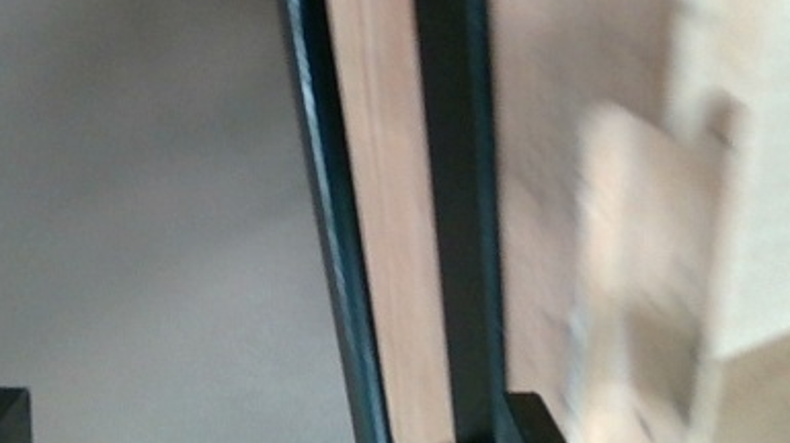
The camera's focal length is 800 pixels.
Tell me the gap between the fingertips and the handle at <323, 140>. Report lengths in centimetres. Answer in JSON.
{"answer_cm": 4.9}
